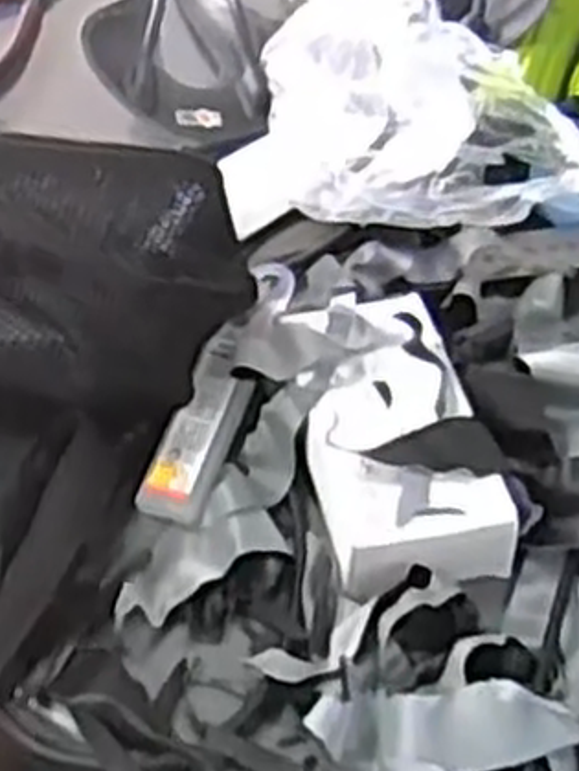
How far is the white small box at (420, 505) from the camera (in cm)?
49.2
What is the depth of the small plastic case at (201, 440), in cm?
50.7
